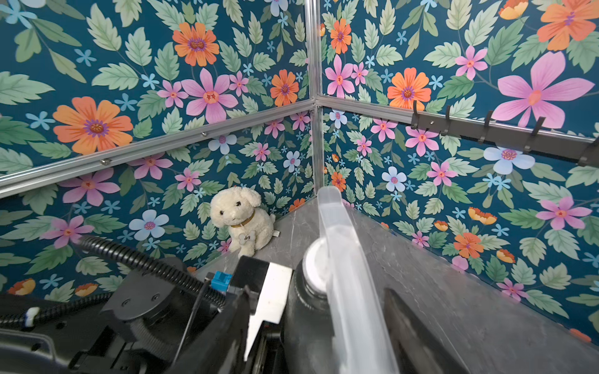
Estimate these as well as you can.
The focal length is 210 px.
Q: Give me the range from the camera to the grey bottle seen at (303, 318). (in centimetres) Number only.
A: 14.0
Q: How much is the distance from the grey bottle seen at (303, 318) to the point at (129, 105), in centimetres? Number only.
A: 57.3
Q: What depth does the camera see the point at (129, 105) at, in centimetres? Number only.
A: 46.9
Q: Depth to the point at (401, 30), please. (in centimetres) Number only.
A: 53.0
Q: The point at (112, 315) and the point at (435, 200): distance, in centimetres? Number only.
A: 70.4
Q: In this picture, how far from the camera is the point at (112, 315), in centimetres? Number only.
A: 17.2
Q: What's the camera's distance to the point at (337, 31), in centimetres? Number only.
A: 65.8
